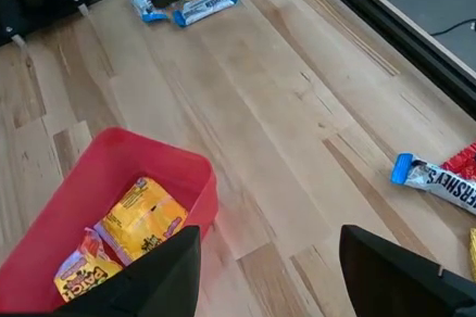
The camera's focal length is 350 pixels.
Question: With 100 mm more along my pointing direction, would I still be short of the red bin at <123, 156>?
Answer: Yes

Question: How much approach distance remains between the fingertips and the yellow candy packet at <147, 216>? Measure in millimeters. No need to be exact.
Answer: 210 mm

Question: Exercise: find the lateral displacement from the fingertips to the red bin. Measure in millimeters. No need to be exact.
Answer: Left by 131 mm

Question: If you want to line up with the yellow candy packet at <147, 216>, is it a left or a right move?
Answer: Left

